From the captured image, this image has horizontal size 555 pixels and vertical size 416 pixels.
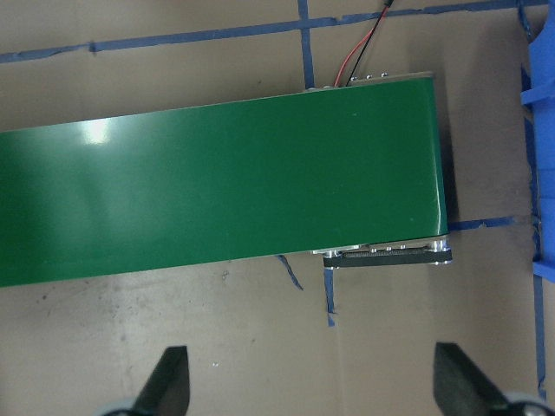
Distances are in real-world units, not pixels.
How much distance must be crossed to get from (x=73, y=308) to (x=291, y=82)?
0.360m

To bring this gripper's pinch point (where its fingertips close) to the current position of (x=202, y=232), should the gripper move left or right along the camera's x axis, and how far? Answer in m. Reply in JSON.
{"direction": "left", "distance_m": 0.085}

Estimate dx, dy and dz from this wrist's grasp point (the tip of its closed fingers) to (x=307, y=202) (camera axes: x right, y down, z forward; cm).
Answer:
(1.5, -6.3, 22.5)

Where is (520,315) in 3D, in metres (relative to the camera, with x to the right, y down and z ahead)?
(0.278, 0.123, 0.463)

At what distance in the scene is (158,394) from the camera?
0.113 m

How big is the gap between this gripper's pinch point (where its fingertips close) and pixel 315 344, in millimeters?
326

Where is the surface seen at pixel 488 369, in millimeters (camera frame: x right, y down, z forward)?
(244, 189, 468)

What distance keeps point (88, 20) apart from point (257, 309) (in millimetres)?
373

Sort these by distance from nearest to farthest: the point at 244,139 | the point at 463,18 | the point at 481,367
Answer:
the point at 244,139, the point at 463,18, the point at 481,367

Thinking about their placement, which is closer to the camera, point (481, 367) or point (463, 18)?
point (463, 18)

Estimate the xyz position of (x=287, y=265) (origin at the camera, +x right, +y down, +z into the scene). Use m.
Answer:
(0.009, 0.066, 0.461)

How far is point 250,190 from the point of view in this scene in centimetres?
38.5

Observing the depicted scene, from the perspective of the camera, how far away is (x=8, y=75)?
446mm

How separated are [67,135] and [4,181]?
0.078m

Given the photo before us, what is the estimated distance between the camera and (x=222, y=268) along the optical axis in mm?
462

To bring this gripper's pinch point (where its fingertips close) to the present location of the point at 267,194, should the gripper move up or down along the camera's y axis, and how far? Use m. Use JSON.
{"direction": "up", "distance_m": 0.071}

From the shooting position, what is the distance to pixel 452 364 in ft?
0.423

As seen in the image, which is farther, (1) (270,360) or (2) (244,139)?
(1) (270,360)

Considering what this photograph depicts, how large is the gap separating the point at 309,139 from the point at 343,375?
0.279 metres

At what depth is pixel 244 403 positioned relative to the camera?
47.5 cm

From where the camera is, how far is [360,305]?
464mm

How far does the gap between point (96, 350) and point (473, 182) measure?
47.4cm

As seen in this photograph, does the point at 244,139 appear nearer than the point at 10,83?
Yes

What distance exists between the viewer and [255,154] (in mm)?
383

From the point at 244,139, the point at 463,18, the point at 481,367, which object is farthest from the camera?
the point at 481,367

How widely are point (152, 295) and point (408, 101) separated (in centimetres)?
34.5

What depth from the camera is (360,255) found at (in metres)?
0.408
